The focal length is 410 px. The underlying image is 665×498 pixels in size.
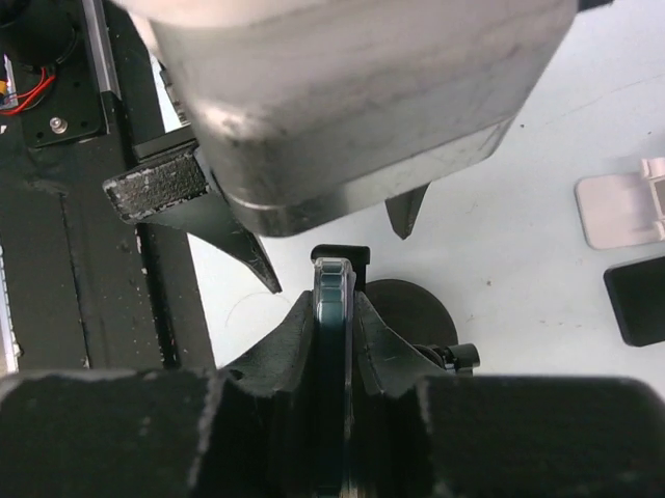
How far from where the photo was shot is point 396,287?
344 mm

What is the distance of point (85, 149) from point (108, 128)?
28mm

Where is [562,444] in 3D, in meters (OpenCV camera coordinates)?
(0.017, 0.015, 0.030)

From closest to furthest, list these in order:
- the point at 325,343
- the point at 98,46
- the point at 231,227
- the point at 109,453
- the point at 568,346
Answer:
1. the point at 109,453
2. the point at 325,343
3. the point at 231,227
4. the point at 568,346
5. the point at 98,46

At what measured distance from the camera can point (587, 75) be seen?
1.257ft

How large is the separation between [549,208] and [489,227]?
5.8 centimetres

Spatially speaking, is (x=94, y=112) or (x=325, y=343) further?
(x=94, y=112)

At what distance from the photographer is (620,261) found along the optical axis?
359 millimetres

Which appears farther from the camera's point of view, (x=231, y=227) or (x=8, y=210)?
(x=8, y=210)

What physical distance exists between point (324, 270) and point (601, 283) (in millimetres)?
334

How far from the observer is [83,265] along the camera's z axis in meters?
0.353

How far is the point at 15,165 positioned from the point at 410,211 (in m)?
0.372

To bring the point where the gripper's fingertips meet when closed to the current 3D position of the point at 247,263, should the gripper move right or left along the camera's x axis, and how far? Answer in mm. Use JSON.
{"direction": "left", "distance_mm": 37}

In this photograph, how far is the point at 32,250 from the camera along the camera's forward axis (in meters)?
0.354

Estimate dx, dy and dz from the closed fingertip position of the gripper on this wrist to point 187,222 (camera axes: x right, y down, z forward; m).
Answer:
(-0.050, -0.027, -0.011)

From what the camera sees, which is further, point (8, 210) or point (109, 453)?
point (8, 210)

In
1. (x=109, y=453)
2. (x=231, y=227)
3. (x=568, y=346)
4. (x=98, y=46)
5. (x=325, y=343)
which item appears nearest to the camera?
(x=109, y=453)

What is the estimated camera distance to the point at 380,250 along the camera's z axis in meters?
0.360

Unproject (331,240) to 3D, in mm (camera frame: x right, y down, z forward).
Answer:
(-5, -10, 362)

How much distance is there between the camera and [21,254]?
0.354m

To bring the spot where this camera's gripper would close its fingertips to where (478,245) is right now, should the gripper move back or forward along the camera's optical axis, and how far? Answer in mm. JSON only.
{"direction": "forward", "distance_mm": 211}

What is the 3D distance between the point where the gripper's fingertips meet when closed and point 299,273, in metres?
0.210

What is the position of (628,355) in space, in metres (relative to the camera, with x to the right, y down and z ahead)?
(0.252, 0.090, 0.348)

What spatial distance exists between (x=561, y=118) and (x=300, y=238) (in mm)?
268

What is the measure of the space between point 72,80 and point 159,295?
21.5cm

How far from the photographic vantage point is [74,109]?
36.6 cm

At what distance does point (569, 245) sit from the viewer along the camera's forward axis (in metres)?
0.361
